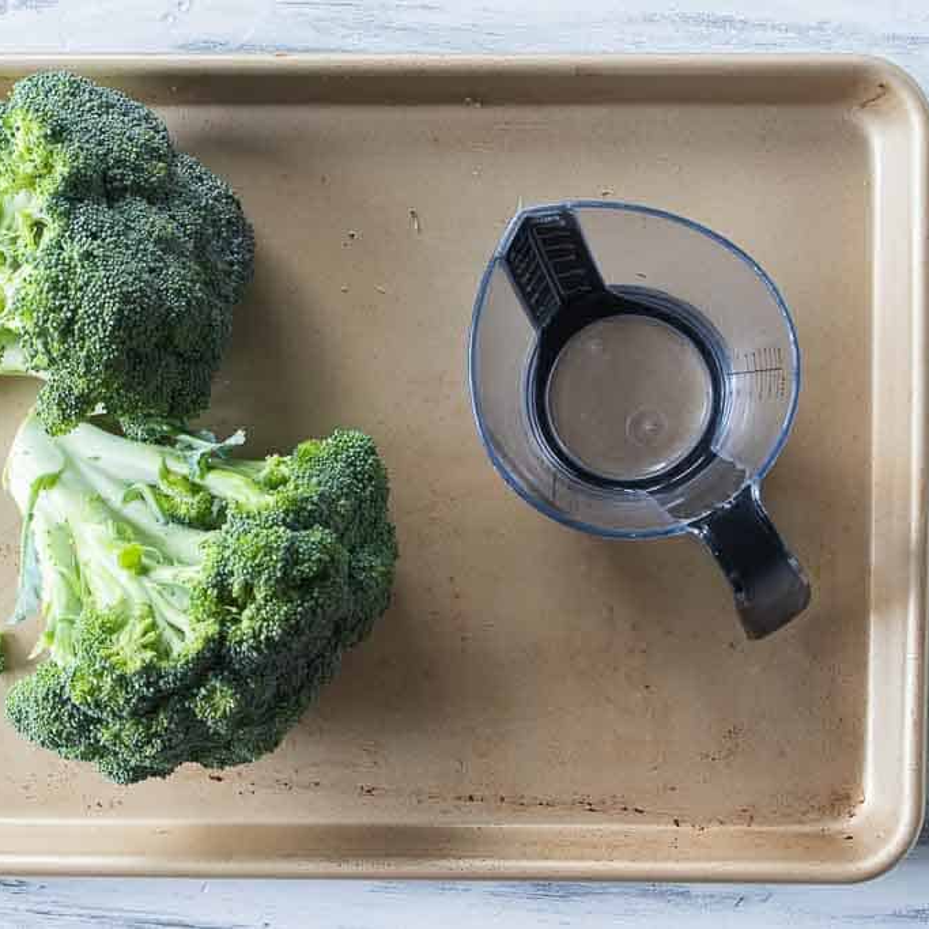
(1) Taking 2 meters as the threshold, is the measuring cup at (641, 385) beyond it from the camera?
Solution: no
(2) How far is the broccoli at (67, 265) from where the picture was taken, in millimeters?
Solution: Looks like 654 millimeters.
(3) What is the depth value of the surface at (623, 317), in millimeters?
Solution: It's 722 millimeters away.
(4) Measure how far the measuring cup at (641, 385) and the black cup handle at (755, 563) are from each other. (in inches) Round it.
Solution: It comes to 3 inches.
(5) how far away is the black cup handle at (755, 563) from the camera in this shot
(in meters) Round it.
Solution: 0.68 meters, roughly.
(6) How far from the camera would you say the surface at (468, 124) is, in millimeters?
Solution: It's 732 millimeters away.
